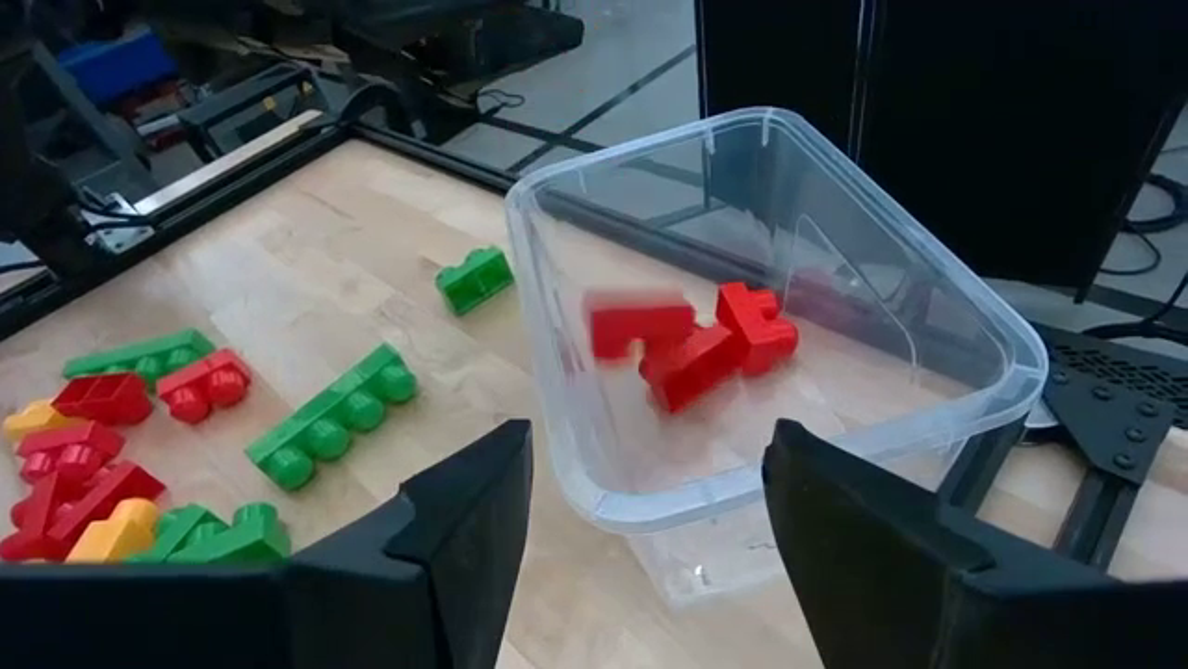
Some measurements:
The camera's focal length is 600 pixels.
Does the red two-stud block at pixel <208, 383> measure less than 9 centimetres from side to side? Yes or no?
yes
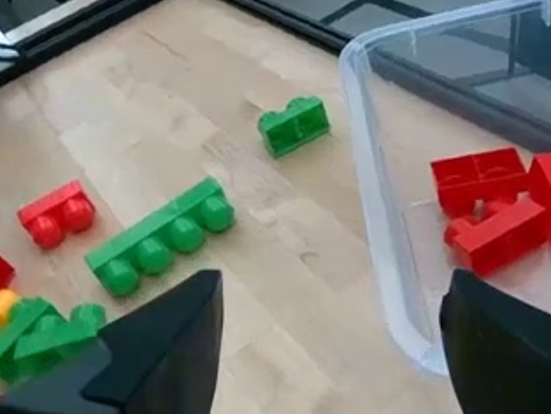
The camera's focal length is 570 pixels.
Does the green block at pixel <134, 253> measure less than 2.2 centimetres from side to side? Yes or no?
no
